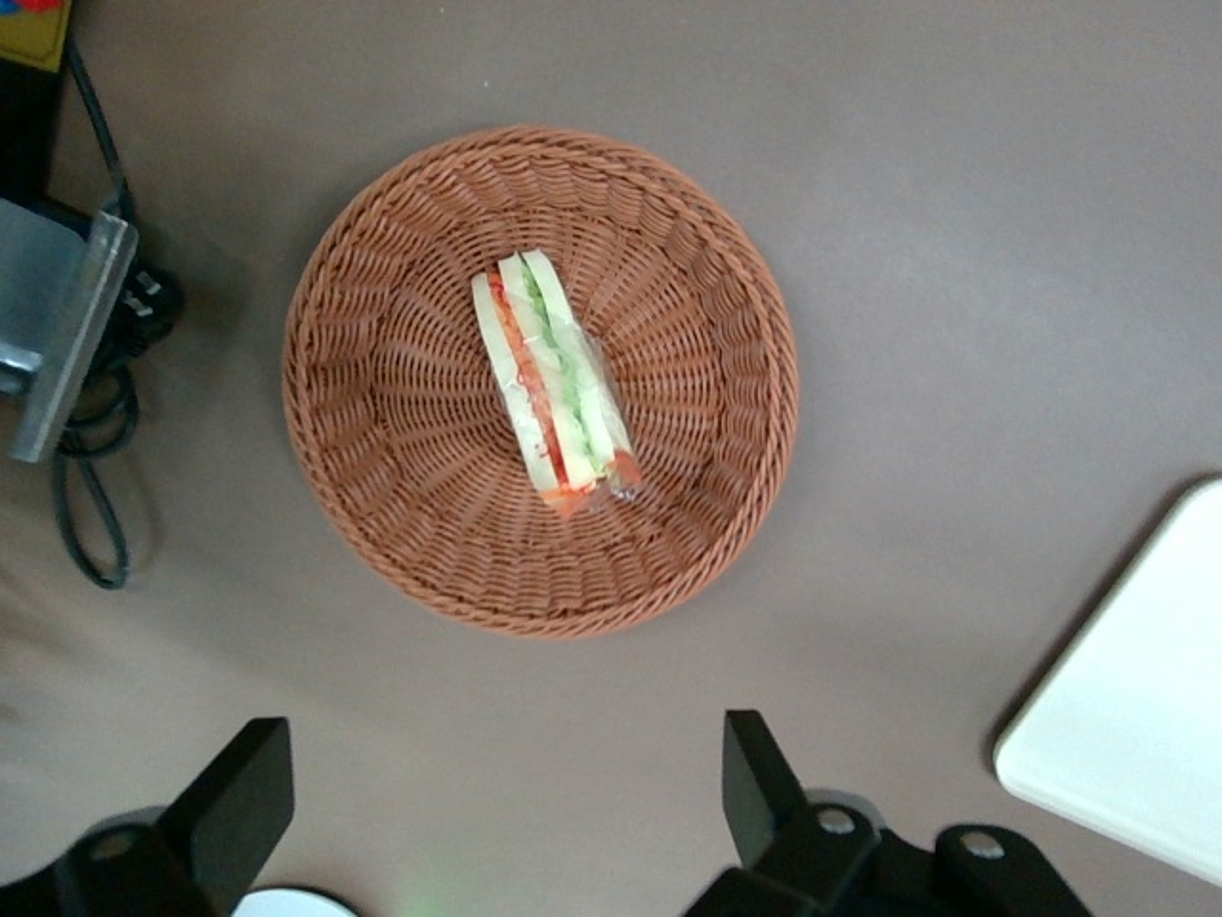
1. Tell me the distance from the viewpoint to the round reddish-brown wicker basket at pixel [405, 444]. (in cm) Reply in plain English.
The depth of the round reddish-brown wicker basket at pixel [405, 444] is 47.4 cm.
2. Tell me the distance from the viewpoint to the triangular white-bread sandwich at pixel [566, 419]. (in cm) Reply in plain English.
The depth of the triangular white-bread sandwich at pixel [566, 419] is 35.9 cm.
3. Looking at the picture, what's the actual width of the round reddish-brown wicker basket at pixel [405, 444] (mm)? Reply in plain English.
The real-world width of the round reddish-brown wicker basket at pixel [405, 444] is close to 290 mm.
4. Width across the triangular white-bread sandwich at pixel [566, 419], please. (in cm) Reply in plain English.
The physical width of the triangular white-bread sandwich at pixel [566, 419] comes out to 5.2 cm.
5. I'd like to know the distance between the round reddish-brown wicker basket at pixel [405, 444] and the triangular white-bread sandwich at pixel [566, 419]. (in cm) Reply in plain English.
Measured point to point, the round reddish-brown wicker basket at pixel [405, 444] and the triangular white-bread sandwich at pixel [566, 419] are 15.9 cm apart.
